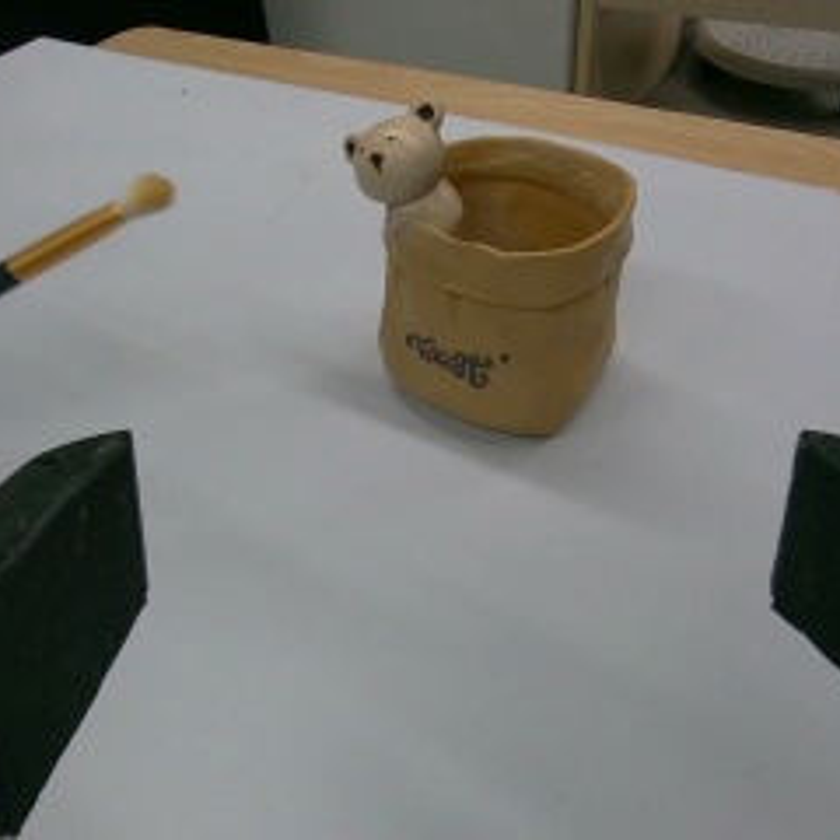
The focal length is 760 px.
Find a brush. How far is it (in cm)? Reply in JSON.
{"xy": [152, 190], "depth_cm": 18.7}
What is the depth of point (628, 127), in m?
0.452
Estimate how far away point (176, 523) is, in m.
0.253
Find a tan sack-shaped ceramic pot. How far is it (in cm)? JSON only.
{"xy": [502, 288], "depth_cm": 21.9}
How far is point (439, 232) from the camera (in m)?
0.220
